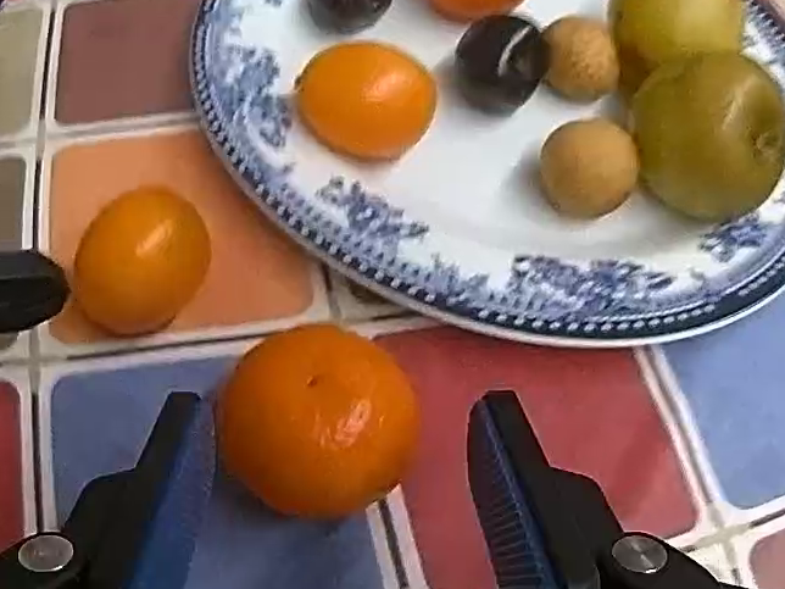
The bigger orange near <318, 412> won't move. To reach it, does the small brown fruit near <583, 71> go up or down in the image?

Down

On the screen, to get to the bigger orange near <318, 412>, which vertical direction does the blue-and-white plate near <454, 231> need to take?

Down

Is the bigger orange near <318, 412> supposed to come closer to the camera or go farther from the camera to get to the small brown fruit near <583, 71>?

Farther

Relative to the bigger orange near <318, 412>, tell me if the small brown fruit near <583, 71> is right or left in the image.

Right

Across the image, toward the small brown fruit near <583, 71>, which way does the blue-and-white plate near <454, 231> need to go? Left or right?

Right

